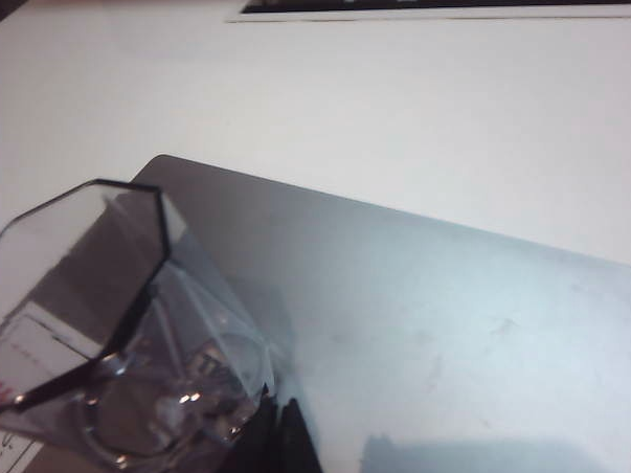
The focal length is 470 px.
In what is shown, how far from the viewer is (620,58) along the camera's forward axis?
295 mm

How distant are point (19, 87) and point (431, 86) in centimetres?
50.8

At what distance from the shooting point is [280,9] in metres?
0.491

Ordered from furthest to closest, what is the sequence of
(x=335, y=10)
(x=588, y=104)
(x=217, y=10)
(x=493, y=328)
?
(x=217, y=10), (x=335, y=10), (x=588, y=104), (x=493, y=328)

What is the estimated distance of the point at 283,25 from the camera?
18.36 inches

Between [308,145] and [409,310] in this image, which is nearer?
[409,310]

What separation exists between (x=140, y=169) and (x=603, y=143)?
0.328 metres

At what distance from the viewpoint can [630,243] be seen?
22.1 centimetres

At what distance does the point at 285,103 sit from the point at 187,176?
0.349 feet

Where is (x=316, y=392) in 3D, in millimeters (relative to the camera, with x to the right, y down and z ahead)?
(0, 67, 205)

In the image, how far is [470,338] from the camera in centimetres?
19.8

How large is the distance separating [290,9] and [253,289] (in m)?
0.348

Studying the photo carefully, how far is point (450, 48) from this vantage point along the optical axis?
1.172ft

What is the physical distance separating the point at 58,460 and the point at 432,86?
1.030 ft

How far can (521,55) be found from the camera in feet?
1.071

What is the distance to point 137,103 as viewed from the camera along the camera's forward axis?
462 millimetres

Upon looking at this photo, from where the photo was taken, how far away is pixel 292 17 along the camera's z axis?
1.547ft

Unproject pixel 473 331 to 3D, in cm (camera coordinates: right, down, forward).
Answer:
(6.6, 4.0, 19.9)

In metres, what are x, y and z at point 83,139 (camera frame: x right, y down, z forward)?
(-0.217, -0.091, 0.451)

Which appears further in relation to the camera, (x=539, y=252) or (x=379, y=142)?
(x=379, y=142)

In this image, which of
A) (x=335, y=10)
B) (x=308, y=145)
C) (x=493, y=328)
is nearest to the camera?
(x=493, y=328)
